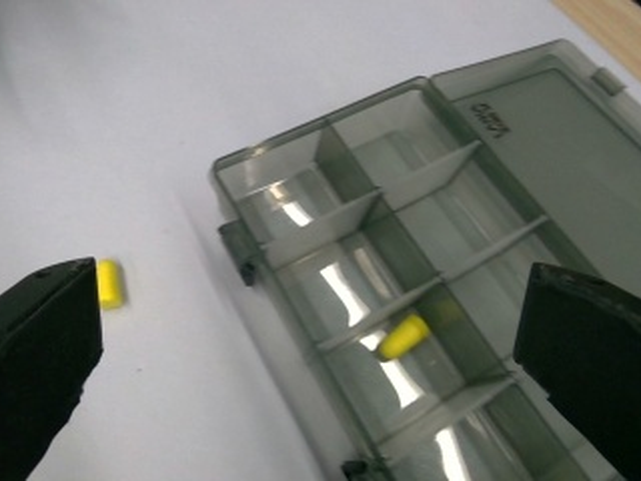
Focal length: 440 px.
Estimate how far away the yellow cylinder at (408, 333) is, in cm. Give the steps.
True size ≈ 2.7 cm
Opposite edges: (383, 359), (423, 320)
Size in the image = √((423 - 383)² + (359 - 320)²) = 56 px
Depth = focal length · true size / size in the image = 440 · 2.7 / 56 = 21.2 cm
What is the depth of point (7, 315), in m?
0.065
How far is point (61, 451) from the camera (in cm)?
19.3
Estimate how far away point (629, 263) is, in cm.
23.8
